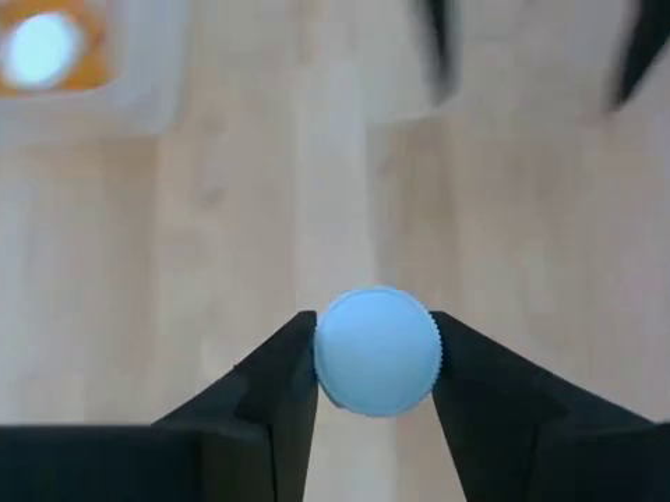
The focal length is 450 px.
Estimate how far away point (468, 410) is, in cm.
8.1
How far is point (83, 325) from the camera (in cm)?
28.3
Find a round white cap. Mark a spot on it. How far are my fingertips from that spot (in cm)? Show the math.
Where the fingertips would meet: pixel (375, 334), depth ≈ 11.0 cm
Round white cap: pixel (377, 340), depth ≈ 9.4 cm
Forward = object depth - fingertip depth = 9.4 - 11.0 = -1.6 cm
Right of the fingertips ≈ -0.1 cm
Down from the fingertips ≈ -0.1 cm
Straight-line distance = sqrt(forward^2 + right^2 + down^2) = sqrt((-1.6)^2 + (-0.1)^2 + (-0.1)^2) = 1.6 cm
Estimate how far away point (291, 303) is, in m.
0.260
